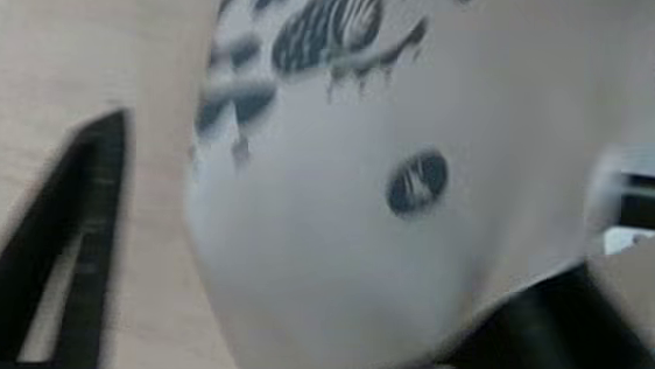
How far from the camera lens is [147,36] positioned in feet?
0.828

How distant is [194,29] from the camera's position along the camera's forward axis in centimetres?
26.0

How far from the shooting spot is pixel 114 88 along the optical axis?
0.241m

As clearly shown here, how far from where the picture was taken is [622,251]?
1.498ft

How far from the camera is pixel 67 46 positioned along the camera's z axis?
0.242m

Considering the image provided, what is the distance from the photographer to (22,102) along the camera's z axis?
22.9cm

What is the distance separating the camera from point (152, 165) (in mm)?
235
